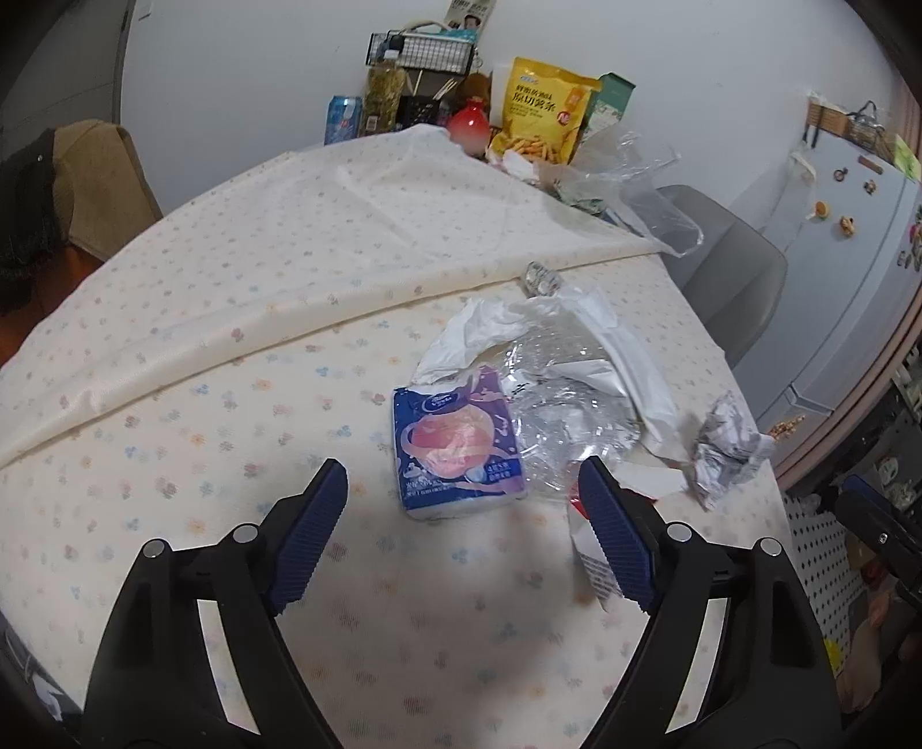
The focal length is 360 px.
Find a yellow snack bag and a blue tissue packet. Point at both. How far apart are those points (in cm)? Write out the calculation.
Yellow snack bag: pixel (545, 102), depth ~ 60.1 cm
Blue tissue packet: pixel (459, 464), depth ~ 14.8 cm
Difference in the image plane ~ 65.4 cm
Depth difference = 60.1 - 14.8 = 45.3 cm
Total distance = sqrt(difference in the image plane**2 + depth difference**2) = sqrt(65.4**2 + 45.3**2) = 79.6 cm
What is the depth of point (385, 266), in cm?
27.8
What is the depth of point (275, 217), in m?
0.31
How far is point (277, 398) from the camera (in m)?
0.17
